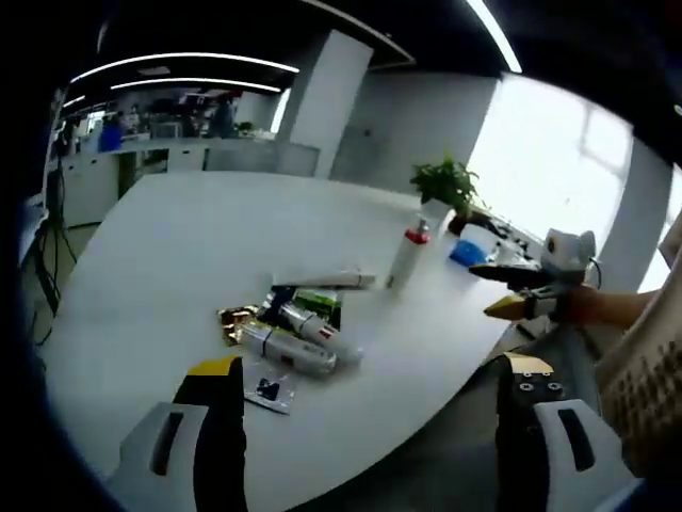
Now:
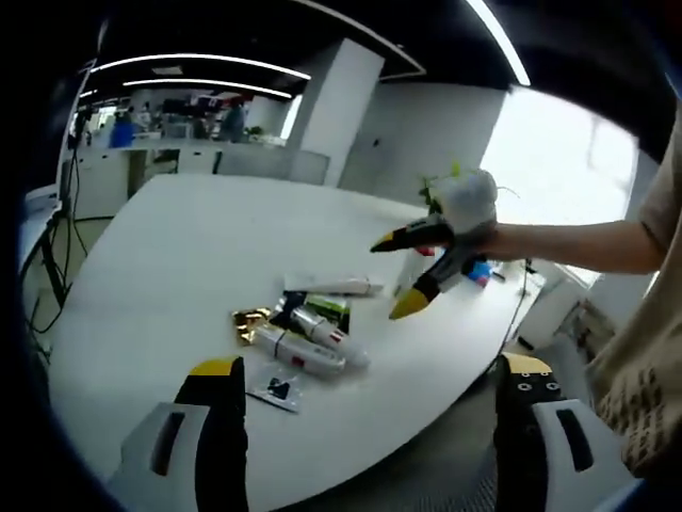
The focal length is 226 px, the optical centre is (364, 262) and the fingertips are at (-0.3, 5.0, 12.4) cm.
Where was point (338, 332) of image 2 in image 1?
[328, 327]
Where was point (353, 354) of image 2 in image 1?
[344, 350]
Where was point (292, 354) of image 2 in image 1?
[280, 353]
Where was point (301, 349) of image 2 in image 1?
[289, 347]
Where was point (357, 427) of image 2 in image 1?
[351, 427]
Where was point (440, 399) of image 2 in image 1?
[437, 395]
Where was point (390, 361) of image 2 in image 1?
[384, 355]
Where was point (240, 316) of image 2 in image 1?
[227, 314]
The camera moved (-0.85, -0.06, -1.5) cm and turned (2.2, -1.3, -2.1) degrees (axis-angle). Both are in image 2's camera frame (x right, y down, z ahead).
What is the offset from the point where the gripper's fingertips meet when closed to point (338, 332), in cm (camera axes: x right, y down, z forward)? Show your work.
Same point in image 1: (328, 327)
Lens distortion: small
Corrected for the turn = (328, 327) rotated by (-2.2, 1.3, 2.1) degrees = (330, 335)
Parallax in x = 330 − 338 = -8 px, too small to triangulate
Depth ≈ 28.5 cm
Right of the camera ≈ -3.4 cm
Down from the camera ≈ 9.2 cm
From the fingertips = (right, down, depth) − fingertips = (-3.4, 9.2, 28.5) − (-0.3, 5.0, 12.4) = (-3.1, 4.2, 16.1) cm
Between the fingers? no
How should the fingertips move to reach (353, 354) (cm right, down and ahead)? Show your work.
Same point in image 1: (344, 350)
Lens distortion: small
Corrected for the turn = (344, 350) rotated by (-2.2, 1.3, 2.1) degrees = (345, 359)
Parallax in x = 345 − 353 = -8 px, too small to triangulate
Depth ≈ 26.6 cm
Right of the camera ≈ -1.4 cm
Down from the camera ≈ 11.5 cm
From the fingertips = (right, down, depth) − fingertips = (-1.4, 11.5, 26.6) − (-0.3, 5.0, 12.4) = (-1.1, 6.5, 14.2) cm
Between the fingers? no
